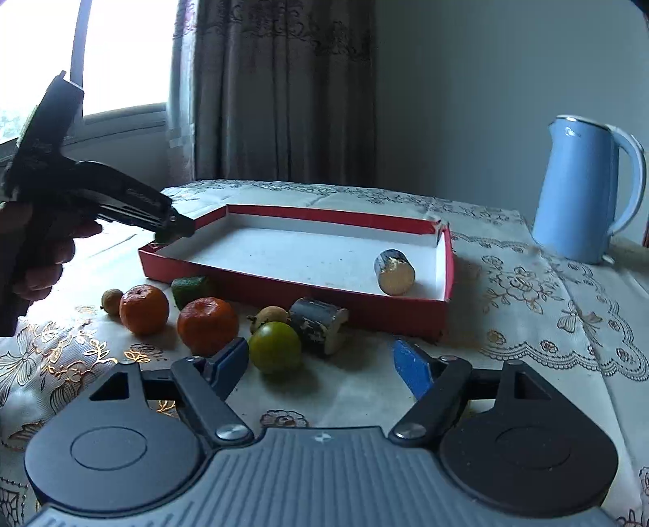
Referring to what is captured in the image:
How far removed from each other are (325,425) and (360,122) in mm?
1378

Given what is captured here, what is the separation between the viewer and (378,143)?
1.315 meters

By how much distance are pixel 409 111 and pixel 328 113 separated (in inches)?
13.82

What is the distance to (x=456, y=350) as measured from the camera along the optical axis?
0.676 feet

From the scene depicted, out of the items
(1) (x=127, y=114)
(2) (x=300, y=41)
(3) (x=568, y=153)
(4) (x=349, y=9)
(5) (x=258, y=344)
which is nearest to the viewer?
(5) (x=258, y=344)

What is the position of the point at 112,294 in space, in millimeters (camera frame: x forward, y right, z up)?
(229, -191, -22)

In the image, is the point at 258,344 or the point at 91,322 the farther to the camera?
the point at 91,322

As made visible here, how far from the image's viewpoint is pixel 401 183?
4.227ft

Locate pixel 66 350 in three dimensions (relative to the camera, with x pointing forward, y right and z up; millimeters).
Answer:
(173, -205, -65)

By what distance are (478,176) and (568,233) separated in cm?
77.8

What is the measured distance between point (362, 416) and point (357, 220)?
0.275 meters

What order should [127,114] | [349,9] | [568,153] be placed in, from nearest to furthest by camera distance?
[568,153]
[127,114]
[349,9]

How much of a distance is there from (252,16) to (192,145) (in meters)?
0.522

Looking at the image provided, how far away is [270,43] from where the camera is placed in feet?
2.764

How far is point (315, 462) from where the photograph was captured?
1.90 inches

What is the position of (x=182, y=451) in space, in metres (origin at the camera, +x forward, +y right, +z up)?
(0.047, -0.027, -0.036)

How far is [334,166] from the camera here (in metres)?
1.289

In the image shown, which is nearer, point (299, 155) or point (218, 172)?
point (218, 172)

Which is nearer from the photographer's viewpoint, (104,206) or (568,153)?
(104,206)

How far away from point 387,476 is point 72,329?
27.9 centimetres

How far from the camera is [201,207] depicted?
1.836ft

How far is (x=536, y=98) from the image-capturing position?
757mm

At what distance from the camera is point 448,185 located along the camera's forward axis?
3.732 ft
